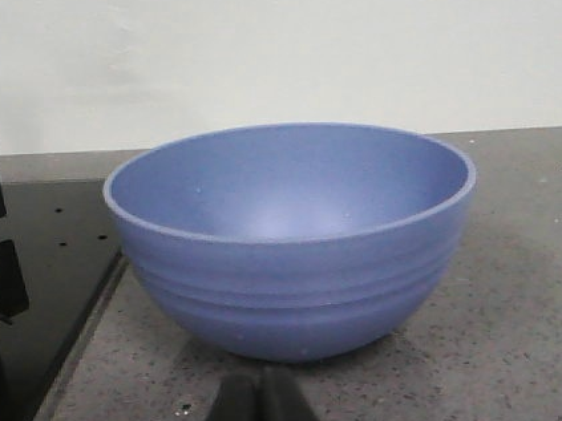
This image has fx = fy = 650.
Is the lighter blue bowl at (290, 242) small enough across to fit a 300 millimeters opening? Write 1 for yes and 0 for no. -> 1
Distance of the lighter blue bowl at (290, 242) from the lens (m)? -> Approximately 0.201 meters.
